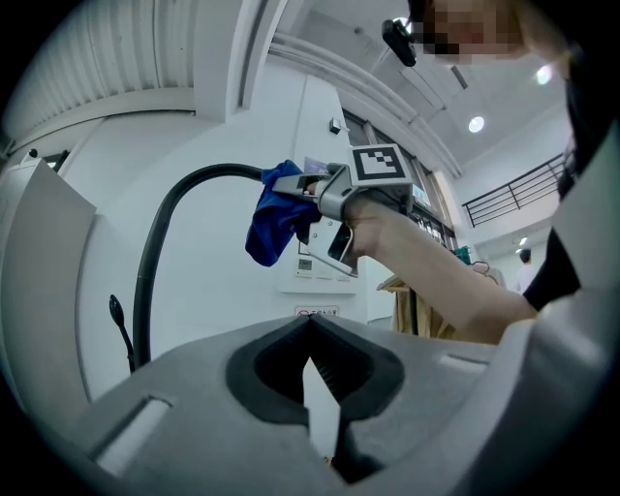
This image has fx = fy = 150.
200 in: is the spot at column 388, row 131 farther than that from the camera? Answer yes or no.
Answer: no
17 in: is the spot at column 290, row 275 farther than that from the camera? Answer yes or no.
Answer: yes
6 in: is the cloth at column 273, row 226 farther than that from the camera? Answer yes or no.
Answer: yes
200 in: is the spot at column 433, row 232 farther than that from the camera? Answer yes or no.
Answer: no
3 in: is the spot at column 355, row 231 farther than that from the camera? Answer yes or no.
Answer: yes
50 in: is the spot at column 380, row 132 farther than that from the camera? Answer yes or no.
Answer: yes
